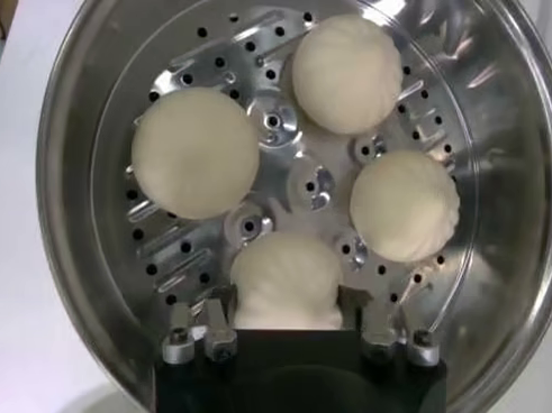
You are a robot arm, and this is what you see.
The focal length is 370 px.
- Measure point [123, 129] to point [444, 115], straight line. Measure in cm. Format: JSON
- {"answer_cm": 22.5}
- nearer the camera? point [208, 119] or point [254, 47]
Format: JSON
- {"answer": "point [208, 119]"}
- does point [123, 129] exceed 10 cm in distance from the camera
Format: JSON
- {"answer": true}
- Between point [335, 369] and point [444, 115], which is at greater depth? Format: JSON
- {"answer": "point [444, 115]"}
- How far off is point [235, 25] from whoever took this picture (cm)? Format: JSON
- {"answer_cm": 24.3}
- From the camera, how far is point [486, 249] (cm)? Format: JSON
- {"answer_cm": 25.5}
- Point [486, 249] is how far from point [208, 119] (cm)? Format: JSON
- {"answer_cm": 20.5}
